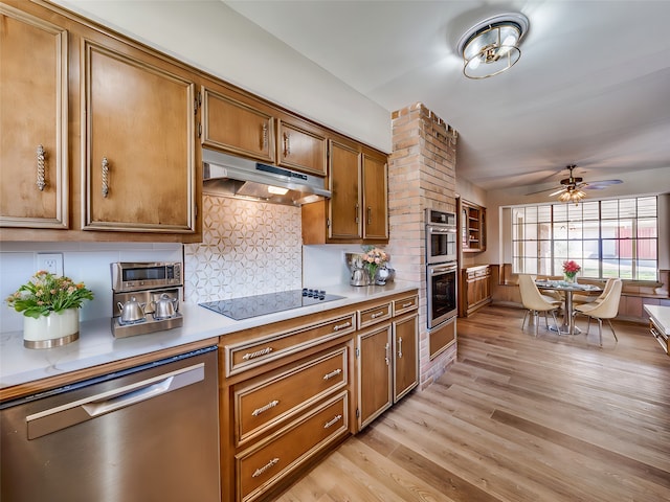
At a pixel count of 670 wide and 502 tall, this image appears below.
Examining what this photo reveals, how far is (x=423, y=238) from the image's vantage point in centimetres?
259

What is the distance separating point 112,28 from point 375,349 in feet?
7.66

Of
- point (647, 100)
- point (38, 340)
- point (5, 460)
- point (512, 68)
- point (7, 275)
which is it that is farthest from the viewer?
point (647, 100)

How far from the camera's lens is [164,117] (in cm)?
134

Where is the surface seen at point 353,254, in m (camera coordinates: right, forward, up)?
(0.19, 2.79, -0.04)

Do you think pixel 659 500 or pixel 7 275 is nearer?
pixel 7 275

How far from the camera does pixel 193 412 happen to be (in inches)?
46.0

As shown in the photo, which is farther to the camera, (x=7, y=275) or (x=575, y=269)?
(x=575, y=269)

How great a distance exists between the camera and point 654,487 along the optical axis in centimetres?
153

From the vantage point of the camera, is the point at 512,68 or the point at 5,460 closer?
the point at 5,460

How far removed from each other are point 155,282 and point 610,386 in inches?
156

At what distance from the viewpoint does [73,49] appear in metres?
1.11

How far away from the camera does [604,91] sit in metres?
2.38

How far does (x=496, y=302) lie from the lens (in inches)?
250

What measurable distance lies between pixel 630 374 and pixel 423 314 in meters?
2.36

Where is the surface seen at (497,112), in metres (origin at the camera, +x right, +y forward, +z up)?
(1.65, 2.77, 1.41)

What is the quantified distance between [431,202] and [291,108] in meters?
1.62

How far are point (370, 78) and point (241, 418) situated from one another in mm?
2509

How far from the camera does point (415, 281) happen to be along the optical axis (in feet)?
8.45

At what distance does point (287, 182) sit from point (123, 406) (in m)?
1.35

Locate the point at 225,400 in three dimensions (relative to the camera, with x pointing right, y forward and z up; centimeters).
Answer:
(-51, 127, -70)

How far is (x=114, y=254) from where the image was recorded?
147cm

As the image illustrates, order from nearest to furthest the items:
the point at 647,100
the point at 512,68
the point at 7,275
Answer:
the point at 7,275 → the point at 512,68 → the point at 647,100
